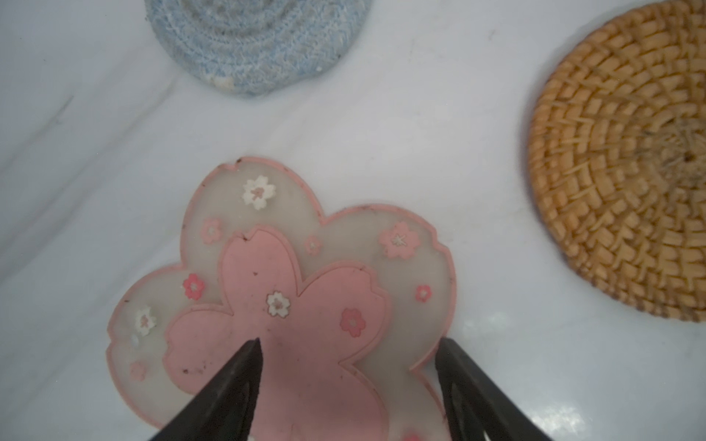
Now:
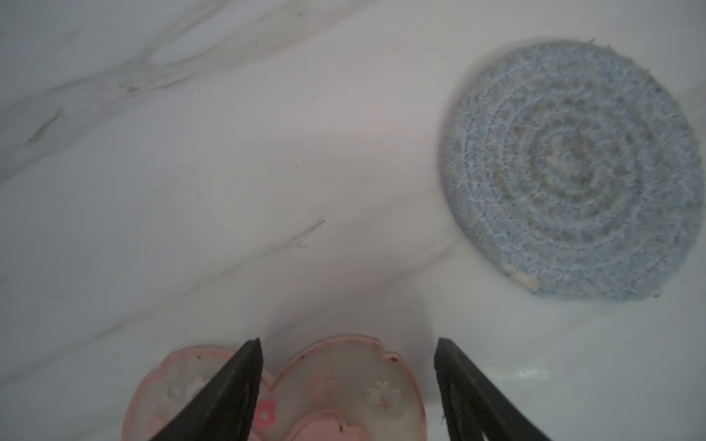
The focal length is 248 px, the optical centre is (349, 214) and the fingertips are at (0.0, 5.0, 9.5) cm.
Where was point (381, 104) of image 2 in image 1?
out of view
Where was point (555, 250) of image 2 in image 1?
[242, 47]
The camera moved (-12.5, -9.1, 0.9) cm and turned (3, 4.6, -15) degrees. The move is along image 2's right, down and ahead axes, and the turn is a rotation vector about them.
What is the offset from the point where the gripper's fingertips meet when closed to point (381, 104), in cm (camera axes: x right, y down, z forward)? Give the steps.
Same point in image 1: out of view, so can't triangulate
Estimated depth ≈ 11.2 cm
Right of the camera ≈ 1.4 cm
Down from the camera ≈ -4.6 cm
Offset = (right, down, depth) - fingertips = (1.4, -4.6, 11.2) - (0.0, 5.0, 9.5) = (1.4, -9.6, 1.7) cm
Between the fingers? no
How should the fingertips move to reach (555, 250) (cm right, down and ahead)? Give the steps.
Same point in image 1: (242, 47)
Lens distortion: small
With the camera's turn undone = (242, 47) rotated by (-3, -4.6, 15) degrees = (268, 36)
Parallax in x = 268 - 555 = -287 px
Pixels from centre = 268 - 349 = -81 px
Depth = (focal length * move right - pixels from centre * move ahead) / parallax = (248 * (-12.5) - (-81) * 0.9) / (-287) = (-3100 - (-72.9)) / (-287) = -3027.1 / (-287) = 10.5 cm
Right of the camera = (x - centre x) * depth / focal length = (555 - 349) * 10.5 / 248 = 8.7 cm
Down from the camera = (y - centre y) * depth / focal length = (250 - 214) * 10.5 / 248 = 1.5 cm
Offset = (right, down, depth) - fingertips = (8.7, 1.5, 10.5) - (0.0, 5.0, 9.5) = (8.7, -3.5, 1.0) cm
Between the fingers? no
